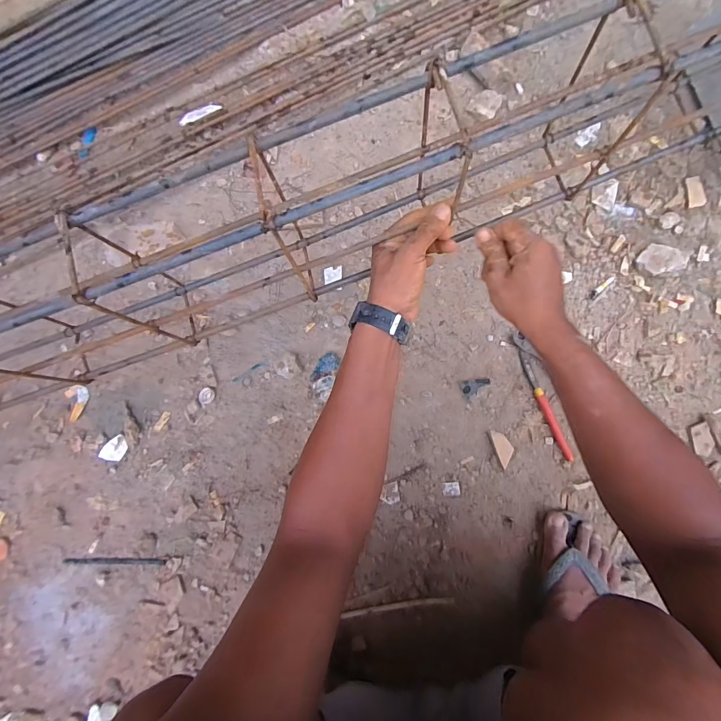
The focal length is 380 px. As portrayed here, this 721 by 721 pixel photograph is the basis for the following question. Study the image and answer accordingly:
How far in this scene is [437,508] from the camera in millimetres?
624

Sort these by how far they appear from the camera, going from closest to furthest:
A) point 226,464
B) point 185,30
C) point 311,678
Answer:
1. point 311,678
2. point 226,464
3. point 185,30

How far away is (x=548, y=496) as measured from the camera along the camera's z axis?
602 mm

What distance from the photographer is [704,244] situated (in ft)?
2.086

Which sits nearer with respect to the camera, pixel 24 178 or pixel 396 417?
pixel 396 417

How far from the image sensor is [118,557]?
0.671m

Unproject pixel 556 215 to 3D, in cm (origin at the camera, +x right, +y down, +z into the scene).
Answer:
(34.6, -25.6, 67.1)

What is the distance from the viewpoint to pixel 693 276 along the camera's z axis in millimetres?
628

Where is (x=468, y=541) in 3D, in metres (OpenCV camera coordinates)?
(0.173, 0.292, 0.611)

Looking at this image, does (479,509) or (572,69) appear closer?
(479,509)

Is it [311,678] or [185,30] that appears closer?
[311,678]

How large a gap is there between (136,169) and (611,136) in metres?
0.925

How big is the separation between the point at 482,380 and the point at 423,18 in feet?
2.342

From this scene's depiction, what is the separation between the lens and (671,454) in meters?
0.325

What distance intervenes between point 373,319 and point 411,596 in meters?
0.478

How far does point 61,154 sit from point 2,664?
3.213 feet

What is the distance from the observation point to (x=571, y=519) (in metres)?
0.582

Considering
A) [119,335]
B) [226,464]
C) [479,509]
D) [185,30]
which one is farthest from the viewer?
[185,30]

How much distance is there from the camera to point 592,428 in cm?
36.3

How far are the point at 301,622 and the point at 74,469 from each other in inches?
24.65

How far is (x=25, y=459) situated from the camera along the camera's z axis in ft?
2.367

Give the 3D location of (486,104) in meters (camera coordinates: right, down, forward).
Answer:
(0.232, -0.472, 0.700)

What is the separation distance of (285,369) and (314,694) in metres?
0.470
